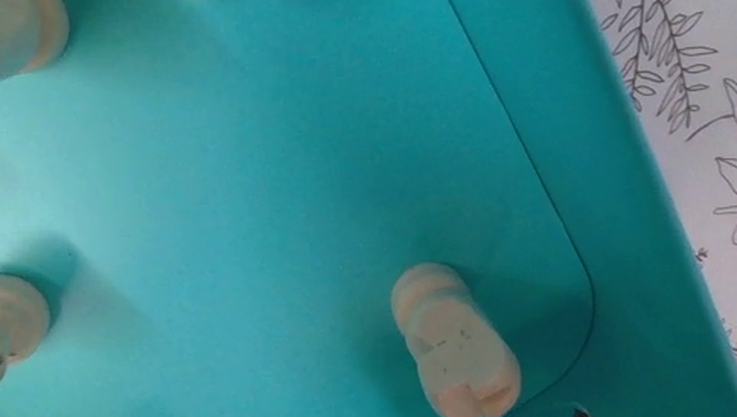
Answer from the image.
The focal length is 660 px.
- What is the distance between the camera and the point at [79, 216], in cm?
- 12.1 cm from the camera.
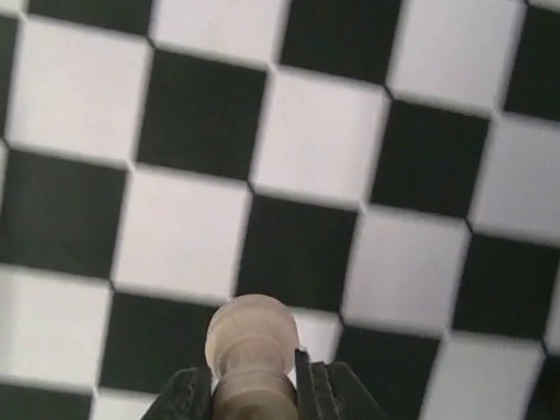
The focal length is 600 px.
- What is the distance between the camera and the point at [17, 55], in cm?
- 16.8 cm from the camera.
